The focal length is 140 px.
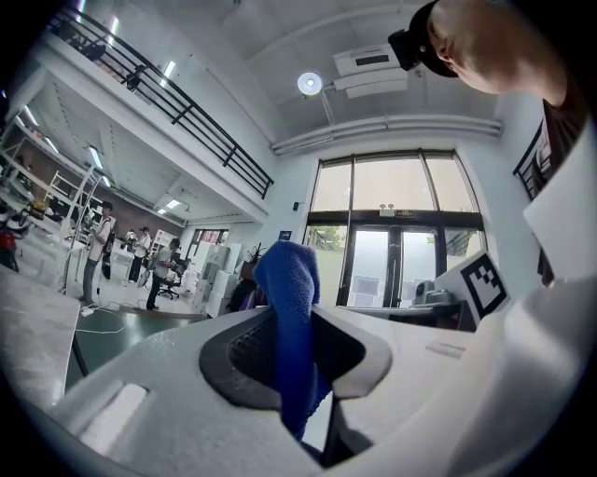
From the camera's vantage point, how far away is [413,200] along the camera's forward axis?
87.50 inches

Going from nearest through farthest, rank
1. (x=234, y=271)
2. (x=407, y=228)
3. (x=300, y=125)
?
(x=407, y=228) → (x=234, y=271) → (x=300, y=125)

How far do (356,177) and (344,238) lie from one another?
1.575 meters

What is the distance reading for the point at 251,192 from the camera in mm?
2936

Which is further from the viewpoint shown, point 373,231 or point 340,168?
point 340,168

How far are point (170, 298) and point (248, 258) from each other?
2.944 m

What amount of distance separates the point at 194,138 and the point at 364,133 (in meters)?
3.748

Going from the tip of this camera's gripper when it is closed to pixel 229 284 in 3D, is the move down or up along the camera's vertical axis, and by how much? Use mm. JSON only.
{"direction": "down", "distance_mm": 977}

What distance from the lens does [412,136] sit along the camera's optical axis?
7.522 ft

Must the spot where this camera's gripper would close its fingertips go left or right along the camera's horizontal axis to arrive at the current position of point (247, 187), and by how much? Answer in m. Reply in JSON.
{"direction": "left", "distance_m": 1.032}

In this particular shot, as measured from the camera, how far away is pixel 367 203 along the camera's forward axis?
2672mm

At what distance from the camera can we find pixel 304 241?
9.754 feet

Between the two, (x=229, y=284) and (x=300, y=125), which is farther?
(x=300, y=125)

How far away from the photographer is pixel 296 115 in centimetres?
342.9

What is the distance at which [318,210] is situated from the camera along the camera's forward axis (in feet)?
10.439

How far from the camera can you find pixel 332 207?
119.53 inches

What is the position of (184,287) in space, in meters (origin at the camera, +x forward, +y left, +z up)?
(3.791, 3.701, -1.789)

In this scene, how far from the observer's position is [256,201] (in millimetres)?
3068

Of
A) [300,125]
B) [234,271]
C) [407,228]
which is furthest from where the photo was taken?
[300,125]

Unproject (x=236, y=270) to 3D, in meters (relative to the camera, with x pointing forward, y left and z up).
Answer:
(2.363, 1.056, -0.660)

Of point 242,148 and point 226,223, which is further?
point 226,223

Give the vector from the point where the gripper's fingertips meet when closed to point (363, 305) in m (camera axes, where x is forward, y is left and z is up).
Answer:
(1.898, -1.092, -1.107)

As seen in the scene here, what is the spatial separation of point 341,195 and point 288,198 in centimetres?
124.5

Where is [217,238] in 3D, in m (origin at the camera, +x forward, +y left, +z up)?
(4.787, 2.857, -0.153)

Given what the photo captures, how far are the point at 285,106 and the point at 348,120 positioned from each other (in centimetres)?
182.6

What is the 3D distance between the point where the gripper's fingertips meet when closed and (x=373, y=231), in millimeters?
2687

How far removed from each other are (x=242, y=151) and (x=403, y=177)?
3674mm
